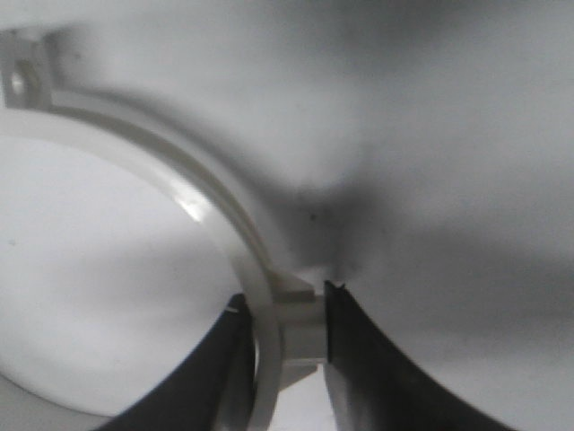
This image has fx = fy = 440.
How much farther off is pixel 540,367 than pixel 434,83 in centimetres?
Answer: 2.8 cm
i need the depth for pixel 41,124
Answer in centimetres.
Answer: 9.6 cm
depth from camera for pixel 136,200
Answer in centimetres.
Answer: 13.0 cm
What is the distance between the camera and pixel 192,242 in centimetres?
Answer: 13.3 cm
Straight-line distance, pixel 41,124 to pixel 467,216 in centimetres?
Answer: 11.0 cm
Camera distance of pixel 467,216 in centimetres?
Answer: 12.6 cm
